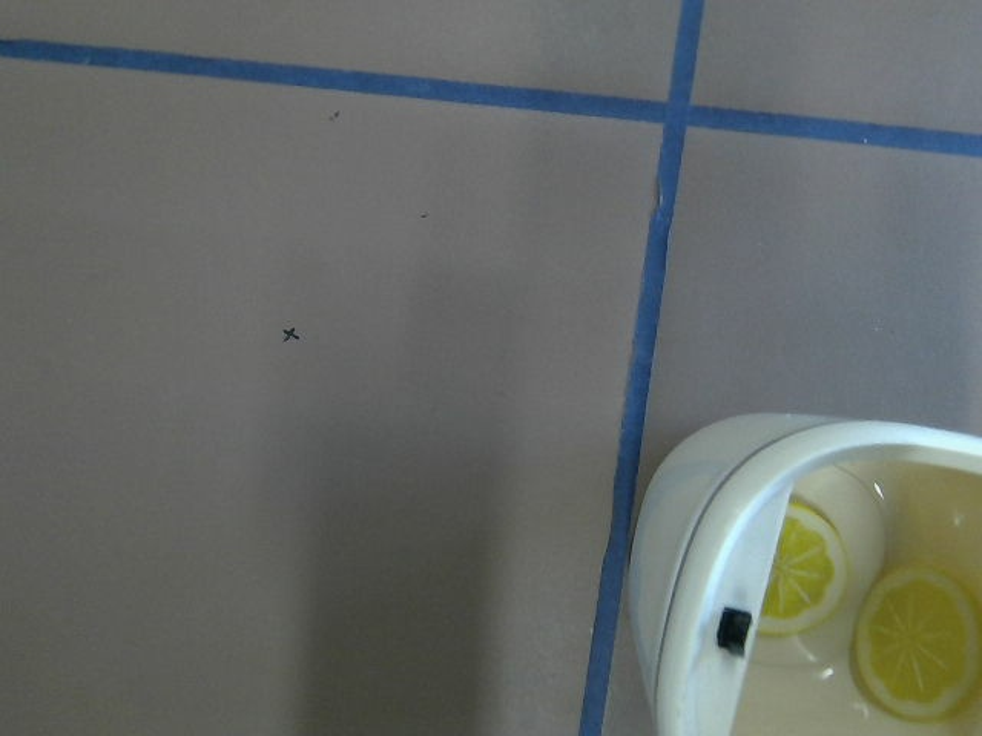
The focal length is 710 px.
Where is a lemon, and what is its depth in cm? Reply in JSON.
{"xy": [806, 586], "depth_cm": 31.8}
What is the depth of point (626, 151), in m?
0.331
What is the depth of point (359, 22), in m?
0.341
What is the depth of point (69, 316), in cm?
35.0
